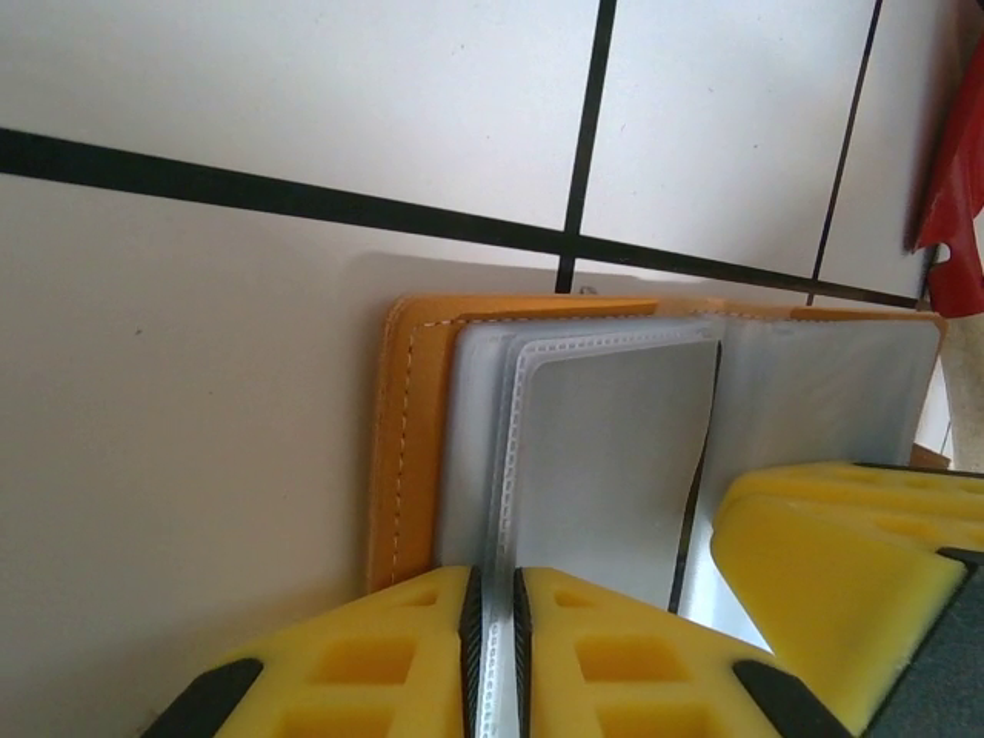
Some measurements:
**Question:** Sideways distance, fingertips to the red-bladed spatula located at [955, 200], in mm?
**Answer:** 157 mm right.

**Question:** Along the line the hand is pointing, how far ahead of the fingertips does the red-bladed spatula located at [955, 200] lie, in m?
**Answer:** 0.142 m.

